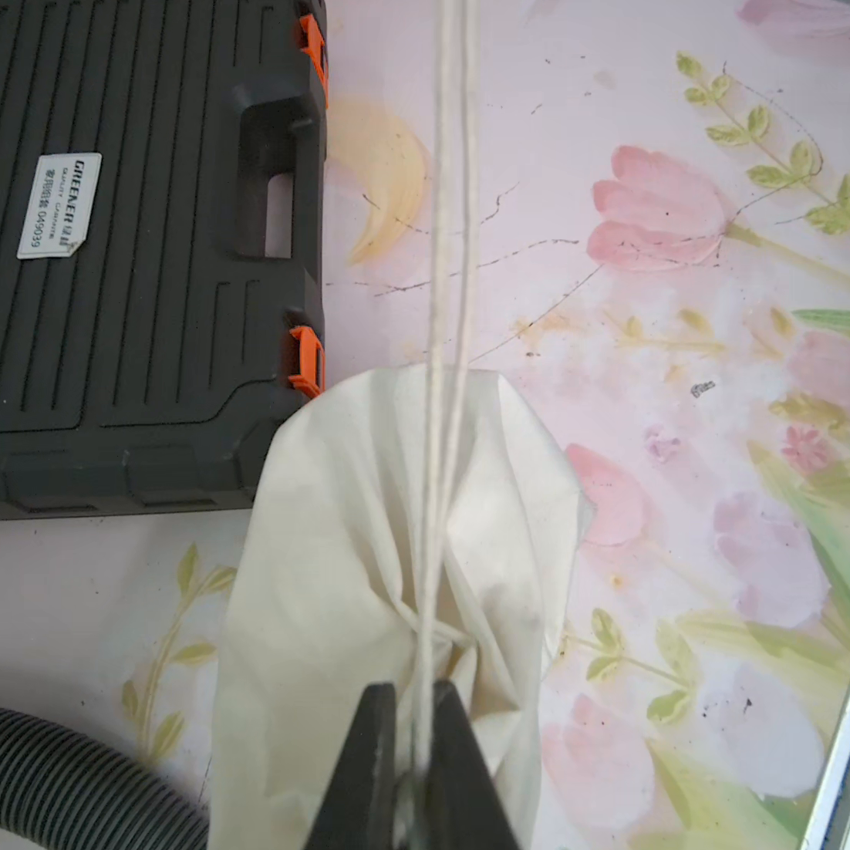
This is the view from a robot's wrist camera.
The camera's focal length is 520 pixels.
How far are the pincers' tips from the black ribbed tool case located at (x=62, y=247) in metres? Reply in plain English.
Approximately 0.329 meters.

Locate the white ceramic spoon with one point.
I can't spot any white ceramic spoon.

